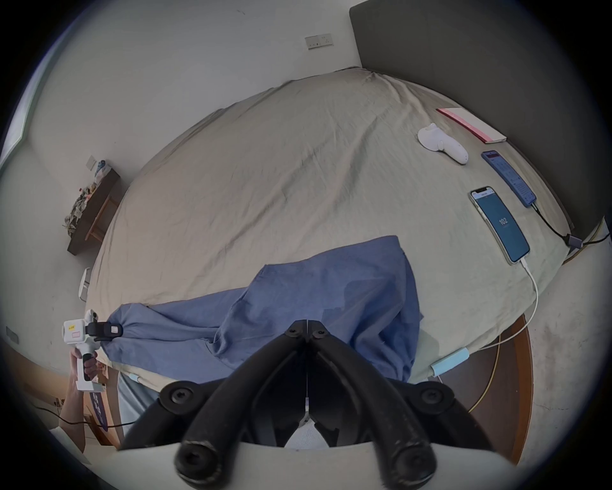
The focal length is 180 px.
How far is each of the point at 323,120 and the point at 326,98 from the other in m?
0.23

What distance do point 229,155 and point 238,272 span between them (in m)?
0.41

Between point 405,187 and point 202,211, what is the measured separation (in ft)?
1.43

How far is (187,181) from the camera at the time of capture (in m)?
0.50

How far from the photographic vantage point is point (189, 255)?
0.33 m

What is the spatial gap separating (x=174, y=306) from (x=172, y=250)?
0.488 ft

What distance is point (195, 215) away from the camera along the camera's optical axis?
0.39 meters

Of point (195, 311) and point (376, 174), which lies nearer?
point (195, 311)

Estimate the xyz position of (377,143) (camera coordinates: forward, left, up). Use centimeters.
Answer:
(34.3, -16.0, 22.6)

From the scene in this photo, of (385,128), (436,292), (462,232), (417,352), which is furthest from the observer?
(385,128)

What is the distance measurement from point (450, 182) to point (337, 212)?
0.23 m

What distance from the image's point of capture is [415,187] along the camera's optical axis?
0.871ft

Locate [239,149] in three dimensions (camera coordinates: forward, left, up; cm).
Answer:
(49.3, 20.9, 29.9)

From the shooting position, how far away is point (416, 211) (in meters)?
0.24

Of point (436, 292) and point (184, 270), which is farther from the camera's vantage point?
point (184, 270)

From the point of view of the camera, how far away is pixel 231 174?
0.42 meters

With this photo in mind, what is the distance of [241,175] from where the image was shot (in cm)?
40.7

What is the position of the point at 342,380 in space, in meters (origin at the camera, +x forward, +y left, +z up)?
(0.057, -0.014, -0.053)

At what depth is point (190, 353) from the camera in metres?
0.22

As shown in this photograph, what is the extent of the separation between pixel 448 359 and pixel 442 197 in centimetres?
24.5

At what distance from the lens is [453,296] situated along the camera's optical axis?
174 mm

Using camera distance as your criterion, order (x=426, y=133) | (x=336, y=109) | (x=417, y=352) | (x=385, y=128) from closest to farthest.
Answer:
(x=417, y=352)
(x=426, y=133)
(x=385, y=128)
(x=336, y=109)

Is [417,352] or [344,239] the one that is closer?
[417,352]
